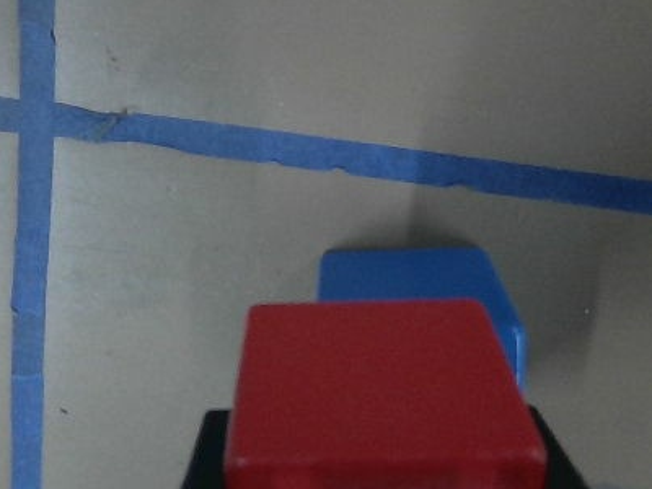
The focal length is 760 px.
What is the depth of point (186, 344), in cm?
23.5
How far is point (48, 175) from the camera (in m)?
0.220
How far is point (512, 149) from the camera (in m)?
0.213
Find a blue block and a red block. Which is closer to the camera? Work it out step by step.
Blue block: pixel (359, 274), depth ≈ 20.8 cm
Red block: pixel (383, 444), depth ≈ 11.9 cm
Comparison: 11.9 < 20.8
Closer: red block
